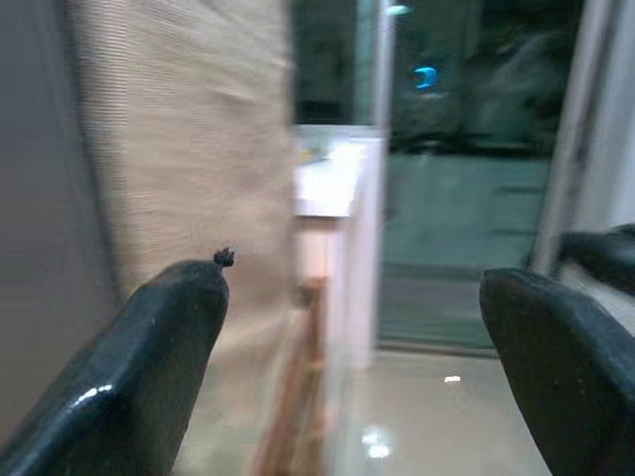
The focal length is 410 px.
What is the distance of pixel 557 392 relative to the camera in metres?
0.072

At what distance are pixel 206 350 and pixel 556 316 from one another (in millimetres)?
69

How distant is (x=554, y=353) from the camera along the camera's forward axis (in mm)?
72

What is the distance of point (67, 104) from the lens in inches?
7.89

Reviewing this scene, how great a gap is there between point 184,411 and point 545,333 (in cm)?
6.9

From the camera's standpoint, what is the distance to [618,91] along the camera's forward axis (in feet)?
3.348

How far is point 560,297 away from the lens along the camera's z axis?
73 millimetres

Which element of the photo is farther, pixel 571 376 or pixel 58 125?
pixel 58 125

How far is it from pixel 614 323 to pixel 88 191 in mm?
231

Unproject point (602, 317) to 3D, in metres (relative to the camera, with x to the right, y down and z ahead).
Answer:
(0.048, 0.014, 0.068)

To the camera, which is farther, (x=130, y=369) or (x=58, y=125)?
(x=58, y=125)

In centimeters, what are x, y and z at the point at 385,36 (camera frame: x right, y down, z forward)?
(18.4, -55.6, 111.4)

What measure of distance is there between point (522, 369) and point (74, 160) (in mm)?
223

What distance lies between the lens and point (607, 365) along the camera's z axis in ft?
0.200

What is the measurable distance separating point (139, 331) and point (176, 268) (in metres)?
0.026

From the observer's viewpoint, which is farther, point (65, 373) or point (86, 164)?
point (86, 164)

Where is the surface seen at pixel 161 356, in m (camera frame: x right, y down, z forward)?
(-0.025, 0.019, 0.065)

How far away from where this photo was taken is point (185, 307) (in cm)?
7.5

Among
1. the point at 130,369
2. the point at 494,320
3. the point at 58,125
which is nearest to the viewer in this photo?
the point at 130,369

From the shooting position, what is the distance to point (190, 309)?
3.02 inches

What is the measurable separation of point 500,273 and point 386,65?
1.175 meters

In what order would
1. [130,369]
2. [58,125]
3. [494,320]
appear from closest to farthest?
1. [130,369]
2. [494,320]
3. [58,125]

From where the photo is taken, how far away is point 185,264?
0.090 meters
